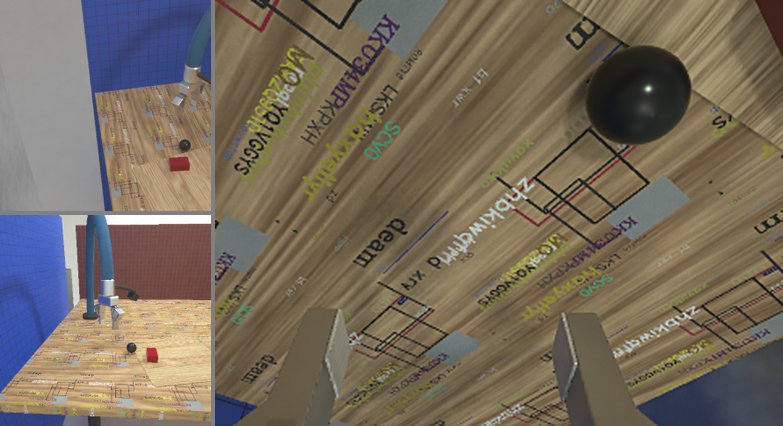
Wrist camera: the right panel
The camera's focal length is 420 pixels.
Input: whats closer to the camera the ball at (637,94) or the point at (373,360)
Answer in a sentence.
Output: Pretty sure it's the ball at (637,94).
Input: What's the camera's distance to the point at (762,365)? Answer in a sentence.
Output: That's 59.9 cm.
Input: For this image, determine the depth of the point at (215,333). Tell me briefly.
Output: Roughly 24.3 cm.
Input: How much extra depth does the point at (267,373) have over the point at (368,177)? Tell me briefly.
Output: by 8.6 cm
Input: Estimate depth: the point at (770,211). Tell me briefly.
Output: Around 23.6 cm.
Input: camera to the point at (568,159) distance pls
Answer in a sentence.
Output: The point at (568,159) sits about 19.9 cm away.
